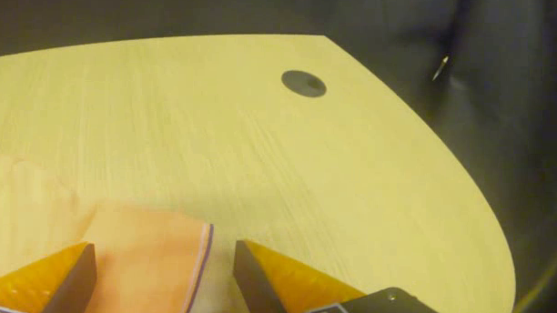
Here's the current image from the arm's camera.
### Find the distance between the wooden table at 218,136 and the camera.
Approximately 23.3 cm.

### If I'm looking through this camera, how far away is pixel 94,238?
Approximately 14.3 cm.

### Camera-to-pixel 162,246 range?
Approximately 15.3 cm.

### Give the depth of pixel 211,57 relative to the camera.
Approximately 31.9 cm.

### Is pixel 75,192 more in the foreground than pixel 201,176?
Yes.

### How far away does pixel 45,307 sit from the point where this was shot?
Approximately 6.4 cm.

